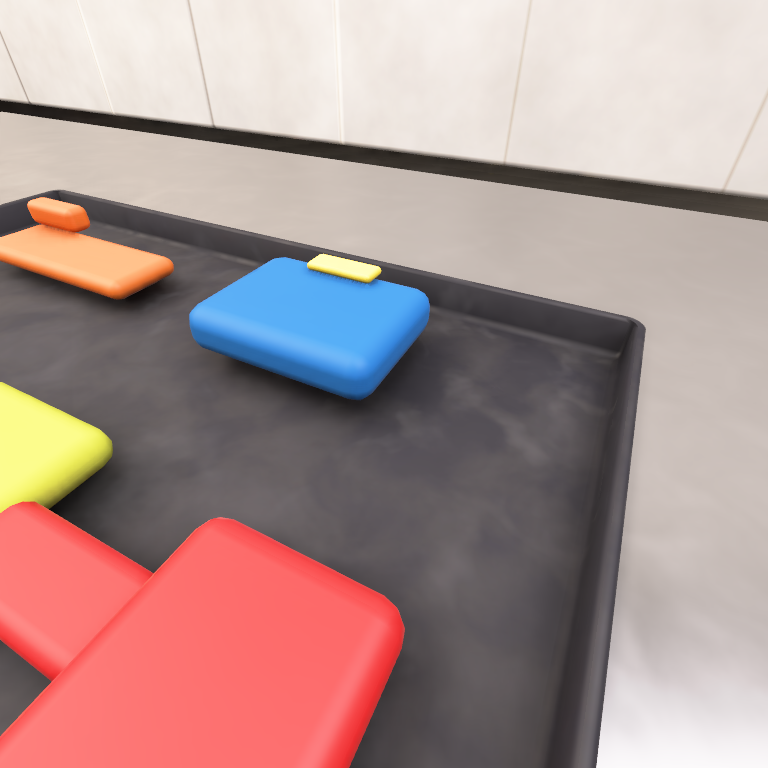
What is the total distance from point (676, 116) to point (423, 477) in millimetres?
646

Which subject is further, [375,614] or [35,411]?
[35,411]

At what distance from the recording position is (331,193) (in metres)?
0.612

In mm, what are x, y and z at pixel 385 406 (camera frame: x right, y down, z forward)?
(1, 14, 274)

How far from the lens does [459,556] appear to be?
0.653ft

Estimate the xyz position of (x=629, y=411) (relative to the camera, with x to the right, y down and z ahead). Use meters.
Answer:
(0.124, 0.014, 0.230)

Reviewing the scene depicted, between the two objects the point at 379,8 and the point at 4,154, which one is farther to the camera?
the point at 4,154

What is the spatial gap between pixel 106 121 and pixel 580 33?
4.035 ft

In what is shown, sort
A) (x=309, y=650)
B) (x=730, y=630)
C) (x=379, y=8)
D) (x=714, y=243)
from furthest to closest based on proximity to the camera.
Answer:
(x=379, y=8) → (x=714, y=243) → (x=730, y=630) → (x=309, y=650)

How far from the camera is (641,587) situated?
7.69 inches

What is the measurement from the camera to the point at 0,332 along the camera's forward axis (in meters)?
0.333

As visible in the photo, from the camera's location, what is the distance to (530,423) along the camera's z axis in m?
0.264

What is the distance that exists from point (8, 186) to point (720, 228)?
91.0 centimetres

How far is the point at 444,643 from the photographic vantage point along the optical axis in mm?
172

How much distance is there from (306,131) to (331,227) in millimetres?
443

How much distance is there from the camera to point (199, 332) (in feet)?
0.913

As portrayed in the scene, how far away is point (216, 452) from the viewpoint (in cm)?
24.5

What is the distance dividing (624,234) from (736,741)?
479 millimetres

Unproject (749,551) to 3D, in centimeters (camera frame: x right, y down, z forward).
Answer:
(16.8, 7.7, 20.9)

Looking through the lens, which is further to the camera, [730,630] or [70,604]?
[730,630]

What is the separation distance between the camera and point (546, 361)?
311 mm

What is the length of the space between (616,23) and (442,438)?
0.631 metres

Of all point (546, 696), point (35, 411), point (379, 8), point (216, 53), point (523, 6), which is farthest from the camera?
point (216, 53)
